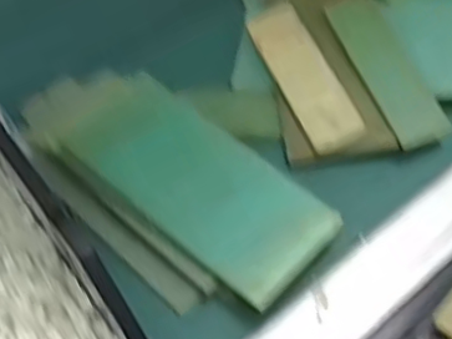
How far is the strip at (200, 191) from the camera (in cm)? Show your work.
Edges: (84, 98), (308, 266)
Physical size ~ 18.3 cm
Size in pixels = sqrt((308 - 84)**2 + (266 - 98)**2) = 280 px
Focal length ~ 700 px
Depth = focal length * physical size / size in pixels = 700 * 18.3 / 280 = 45.8 cm
